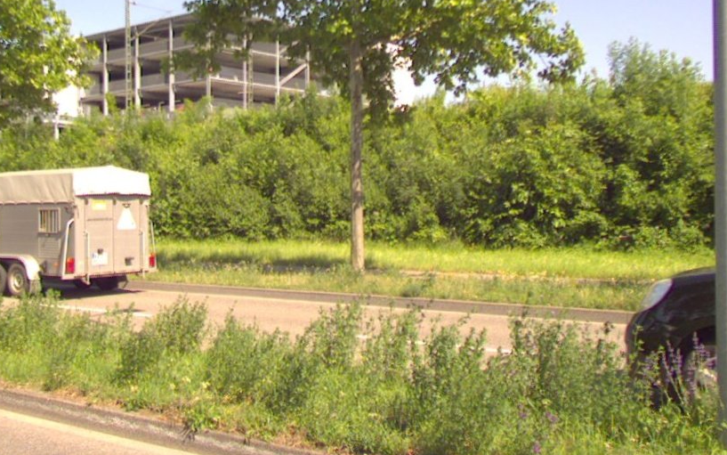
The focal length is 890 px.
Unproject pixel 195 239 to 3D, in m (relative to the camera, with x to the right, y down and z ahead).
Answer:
(-2.98, 0.20, 15.51)

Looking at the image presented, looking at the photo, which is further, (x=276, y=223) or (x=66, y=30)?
(x=276, y=223)

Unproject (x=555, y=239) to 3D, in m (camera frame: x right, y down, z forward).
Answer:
(5.34, 0.33, 26.21)

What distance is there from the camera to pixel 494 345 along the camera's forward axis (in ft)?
33.3

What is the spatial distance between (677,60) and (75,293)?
74.2 feet

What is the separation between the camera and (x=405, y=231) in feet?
92.9

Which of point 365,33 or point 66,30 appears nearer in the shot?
point 365,33

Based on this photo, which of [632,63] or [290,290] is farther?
[632,63]

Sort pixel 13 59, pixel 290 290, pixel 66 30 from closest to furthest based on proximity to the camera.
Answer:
1. pixel 290 290
2. pixel 13 59
3. pixel 66 30

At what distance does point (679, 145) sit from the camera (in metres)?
25.3

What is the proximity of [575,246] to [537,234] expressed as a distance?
1033mm

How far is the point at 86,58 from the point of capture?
24344mm

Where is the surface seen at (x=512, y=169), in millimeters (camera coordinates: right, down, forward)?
(4171, -1607, 26142)

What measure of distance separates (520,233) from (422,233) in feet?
9.90

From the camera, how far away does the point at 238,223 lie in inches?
1211

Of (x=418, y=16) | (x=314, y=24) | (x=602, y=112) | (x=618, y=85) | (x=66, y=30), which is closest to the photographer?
(x=418, y=16)

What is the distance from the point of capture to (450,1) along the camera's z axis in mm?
14027

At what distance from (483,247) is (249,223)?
332 inches

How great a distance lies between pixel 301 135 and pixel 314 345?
2709cm

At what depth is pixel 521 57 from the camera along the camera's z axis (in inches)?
693

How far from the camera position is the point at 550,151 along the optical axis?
1030 inches

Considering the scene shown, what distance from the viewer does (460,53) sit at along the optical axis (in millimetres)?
16781

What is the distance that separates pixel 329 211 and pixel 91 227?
1580 centimetres
